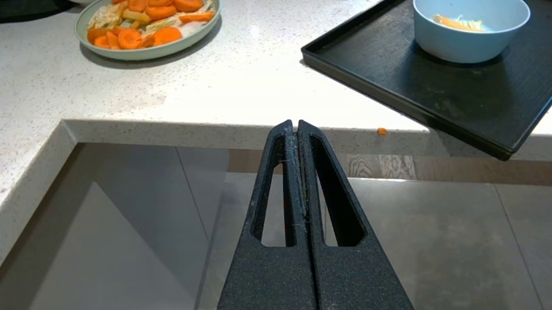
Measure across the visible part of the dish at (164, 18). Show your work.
Real span ≈ 19.1 cm
Edge pixels: (75, 30), (219, 12)
Span in pixels = √((219 − 75)² + (30 − 12)²) = 145 px
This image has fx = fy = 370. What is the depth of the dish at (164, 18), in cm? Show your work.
Depth = focal length × real span ÷ span in pixels = 370 × 19.1 ÷ 145 = 48.7 cm
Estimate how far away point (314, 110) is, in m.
0.392
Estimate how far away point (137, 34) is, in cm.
46.2
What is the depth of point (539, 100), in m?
0.368
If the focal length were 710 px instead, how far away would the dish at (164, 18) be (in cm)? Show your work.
Depth = focal length × real span ÷ span in pixels = 710 × 19.1 ÷ 145 = 93.5 cm
